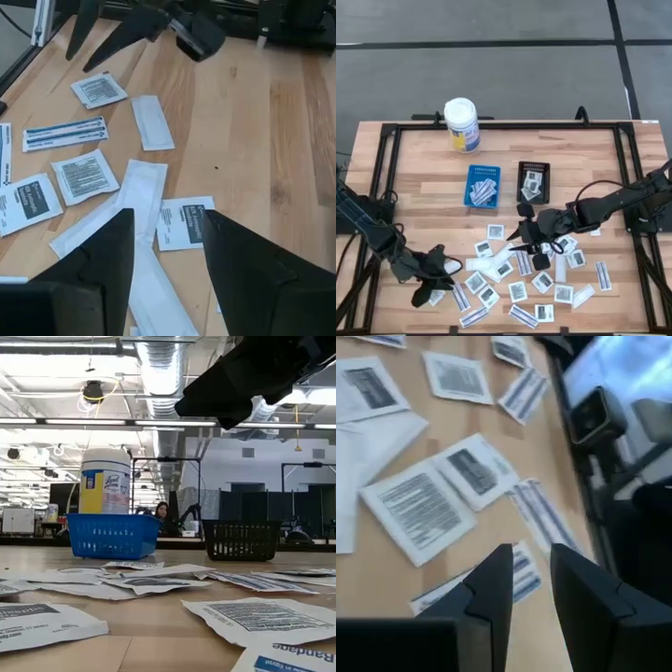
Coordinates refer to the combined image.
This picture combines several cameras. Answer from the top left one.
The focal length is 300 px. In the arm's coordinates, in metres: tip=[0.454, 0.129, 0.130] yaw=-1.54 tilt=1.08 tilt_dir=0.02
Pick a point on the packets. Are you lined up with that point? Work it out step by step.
Packets: pixel (86, 175)
Where the gripper would land if lowered straight down: (153, 323)
Gap right in the picture ≈ -0.061 m
Gap up in the picture ≈ 0.131 m
Picture right, in the arm's axes = (cos(yaw), sin(yaw)) = (cos(-1.54), sin(-1.54)) = (0.031, -1.000)
Picture up, in the arm's axes = (-sin(yaw), cos(yaw)) = (1.000, 0.031)
Move = gap right · picture right + gap up · picture up = -0.061 · (0.031, -1.000) + 0.131 · (1.000, 0.031) = (0.129, 0.065) m
Target = tip + move = (0.454, 0.129) + (0.129, 0.065) = (0.583, 0.194) m
Distance to move = √(0.129² + 0.065²) = 0.144 m
Lined up (within 0.02 m)? 0.144 ≥ 0.02, so no
